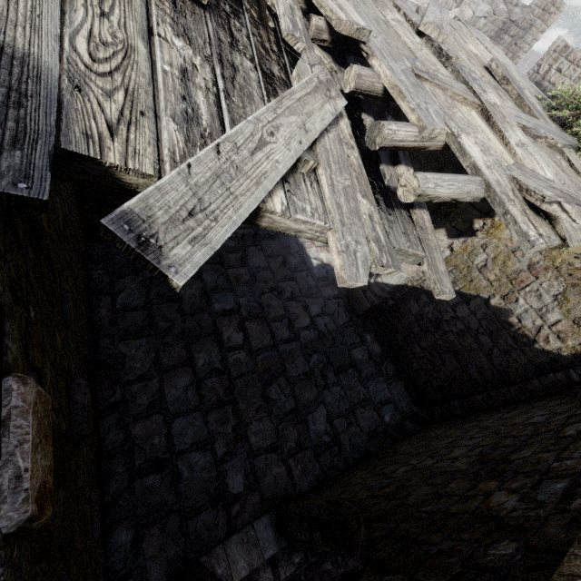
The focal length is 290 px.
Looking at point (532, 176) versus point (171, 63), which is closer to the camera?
point (171, 63)

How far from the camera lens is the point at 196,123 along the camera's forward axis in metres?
2.40

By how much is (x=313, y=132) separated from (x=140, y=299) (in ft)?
22.7

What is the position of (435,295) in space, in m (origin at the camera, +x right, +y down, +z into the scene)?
(2.33, 0.08, 4.68)

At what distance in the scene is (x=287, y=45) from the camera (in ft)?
13.8

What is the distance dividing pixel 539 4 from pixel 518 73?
55.7 feet

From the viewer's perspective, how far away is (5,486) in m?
1.09

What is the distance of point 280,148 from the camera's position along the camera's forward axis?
110 inches

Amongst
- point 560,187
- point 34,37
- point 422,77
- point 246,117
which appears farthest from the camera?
point 422,77

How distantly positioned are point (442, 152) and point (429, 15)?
321 centimetres

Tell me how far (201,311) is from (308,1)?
733cm

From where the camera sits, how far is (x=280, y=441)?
24.5 ft

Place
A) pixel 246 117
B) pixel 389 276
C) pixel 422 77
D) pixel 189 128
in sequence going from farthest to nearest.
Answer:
pixel 389 276 → pixel 422 77 → pixel 246 117 → pixel 189 128

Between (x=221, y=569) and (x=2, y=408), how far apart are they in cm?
657

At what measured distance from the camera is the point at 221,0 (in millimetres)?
3430

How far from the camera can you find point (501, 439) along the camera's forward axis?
492cm

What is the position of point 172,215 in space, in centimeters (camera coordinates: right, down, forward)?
(-76, -48, 188)

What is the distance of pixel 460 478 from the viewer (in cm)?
410

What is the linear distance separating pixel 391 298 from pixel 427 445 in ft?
15.5

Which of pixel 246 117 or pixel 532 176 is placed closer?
pixel 246 117

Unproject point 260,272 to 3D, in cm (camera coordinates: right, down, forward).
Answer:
(-105, -63, 1033)

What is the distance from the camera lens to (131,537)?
5449 millimetres

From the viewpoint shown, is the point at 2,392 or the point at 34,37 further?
the point at 34,37
